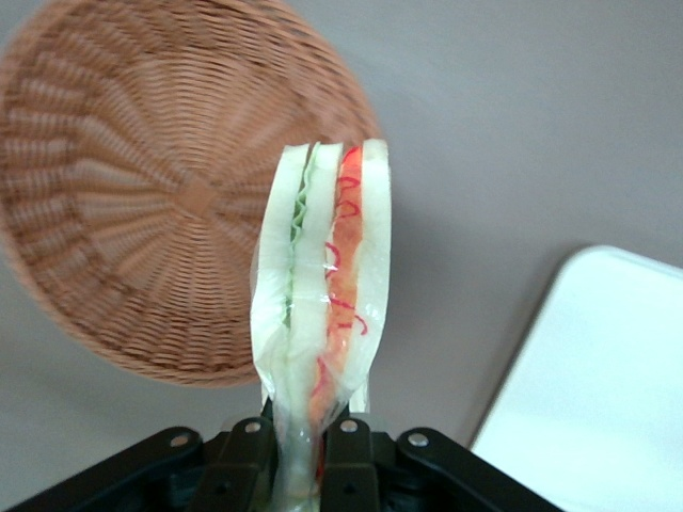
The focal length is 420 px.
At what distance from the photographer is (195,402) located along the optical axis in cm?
39.9

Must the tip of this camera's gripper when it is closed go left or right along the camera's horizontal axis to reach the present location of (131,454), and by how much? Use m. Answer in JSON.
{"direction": "left", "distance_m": 0.041}

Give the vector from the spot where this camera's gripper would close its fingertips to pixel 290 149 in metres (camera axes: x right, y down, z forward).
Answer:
(-0.010, -0.098, 0.004)

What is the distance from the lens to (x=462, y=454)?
10.3 cm

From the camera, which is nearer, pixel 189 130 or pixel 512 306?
pixel 189 130

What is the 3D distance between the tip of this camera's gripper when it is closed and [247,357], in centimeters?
18.1

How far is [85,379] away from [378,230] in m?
0.39

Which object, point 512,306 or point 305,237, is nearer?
point 305,237

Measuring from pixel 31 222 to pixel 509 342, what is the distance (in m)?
0.40

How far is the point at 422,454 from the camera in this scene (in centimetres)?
10.3

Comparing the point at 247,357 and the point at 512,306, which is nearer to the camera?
the point at 247,357

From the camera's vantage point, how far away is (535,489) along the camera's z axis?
40.6 cm

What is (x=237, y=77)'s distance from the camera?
303 mm

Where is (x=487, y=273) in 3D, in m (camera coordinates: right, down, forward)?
(0.120, 0.010, 0.349)

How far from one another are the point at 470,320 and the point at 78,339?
0.32 metres

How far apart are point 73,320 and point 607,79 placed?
447mm

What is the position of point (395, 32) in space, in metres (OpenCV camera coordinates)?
(0.037, -0.167, 0.301)

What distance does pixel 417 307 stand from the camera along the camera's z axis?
36.0 cm

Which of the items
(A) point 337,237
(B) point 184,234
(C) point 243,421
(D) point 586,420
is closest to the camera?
(C) point 243,421

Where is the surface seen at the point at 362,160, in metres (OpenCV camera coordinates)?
(0.007, -0.038, 0.157)

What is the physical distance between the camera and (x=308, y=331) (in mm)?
129

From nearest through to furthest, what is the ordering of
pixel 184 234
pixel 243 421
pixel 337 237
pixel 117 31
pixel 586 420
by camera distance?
pixel 243 421 → pixel 337 237 → pixel 117 31 → pixel 184 234 → pixel 586 420

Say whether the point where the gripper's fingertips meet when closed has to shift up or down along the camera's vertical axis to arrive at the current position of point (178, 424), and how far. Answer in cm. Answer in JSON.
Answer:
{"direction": "down", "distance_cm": 10.9}

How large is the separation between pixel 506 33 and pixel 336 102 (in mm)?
140

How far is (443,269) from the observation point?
34.9cm

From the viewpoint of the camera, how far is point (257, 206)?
0.33 meters

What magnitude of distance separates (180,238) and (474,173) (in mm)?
244
